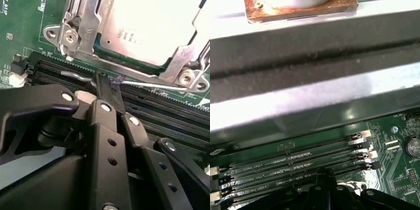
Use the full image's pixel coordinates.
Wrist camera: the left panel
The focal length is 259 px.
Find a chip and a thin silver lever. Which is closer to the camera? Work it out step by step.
Chip: pixel (156, 12), depth ≈ 12.4 cm
Thin silver lever: pixel (149, 83), depth ≈ 16.0 cm
Comparison: 12.4 < 16.0
Closer: chip
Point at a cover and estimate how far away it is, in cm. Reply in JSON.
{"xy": [85, 8], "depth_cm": 13.1}
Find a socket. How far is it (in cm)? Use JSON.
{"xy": [101, 48], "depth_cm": 14.7}
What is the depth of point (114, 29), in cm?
13.4
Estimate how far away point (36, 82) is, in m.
0.172
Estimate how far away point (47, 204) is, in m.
0.066
